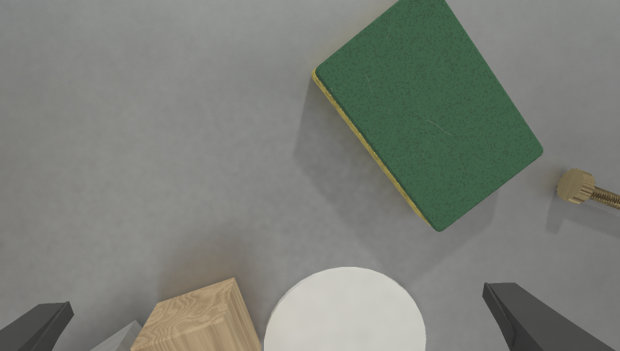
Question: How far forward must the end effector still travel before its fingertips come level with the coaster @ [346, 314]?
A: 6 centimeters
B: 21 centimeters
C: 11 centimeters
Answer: C: 11 centimeters

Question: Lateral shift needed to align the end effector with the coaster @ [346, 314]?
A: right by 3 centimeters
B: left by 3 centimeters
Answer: A: right by 3 centimeters

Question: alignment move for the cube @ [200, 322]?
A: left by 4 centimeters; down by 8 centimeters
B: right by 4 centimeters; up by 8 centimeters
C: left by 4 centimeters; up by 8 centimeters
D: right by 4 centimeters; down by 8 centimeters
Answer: A: left by 4 centimeters; down by 8 centimeters

